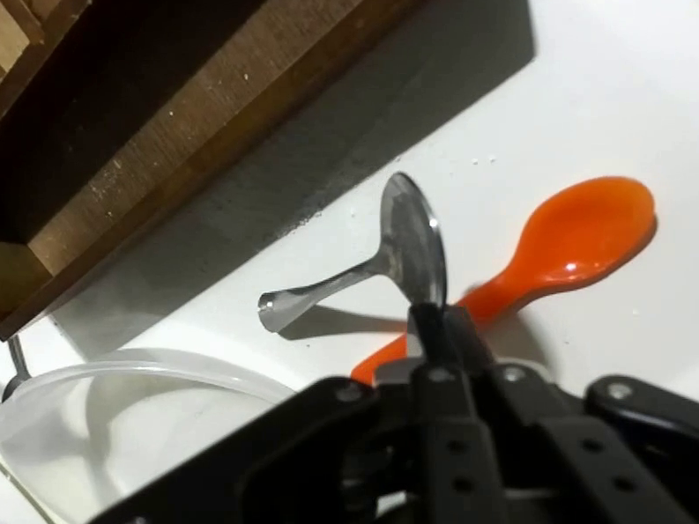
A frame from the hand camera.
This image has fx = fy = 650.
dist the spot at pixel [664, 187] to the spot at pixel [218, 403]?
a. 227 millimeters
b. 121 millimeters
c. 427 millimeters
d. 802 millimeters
a
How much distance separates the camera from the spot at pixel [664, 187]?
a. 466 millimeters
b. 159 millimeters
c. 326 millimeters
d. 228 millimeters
d
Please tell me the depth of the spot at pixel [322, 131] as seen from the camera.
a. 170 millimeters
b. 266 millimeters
b
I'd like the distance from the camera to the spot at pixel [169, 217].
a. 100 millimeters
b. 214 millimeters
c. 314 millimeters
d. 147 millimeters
c
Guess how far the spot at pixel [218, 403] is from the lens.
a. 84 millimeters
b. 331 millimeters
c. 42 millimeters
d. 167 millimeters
b
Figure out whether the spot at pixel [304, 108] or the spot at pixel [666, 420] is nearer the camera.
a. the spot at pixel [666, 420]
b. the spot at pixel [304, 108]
a
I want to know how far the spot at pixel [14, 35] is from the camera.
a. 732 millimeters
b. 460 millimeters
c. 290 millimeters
c
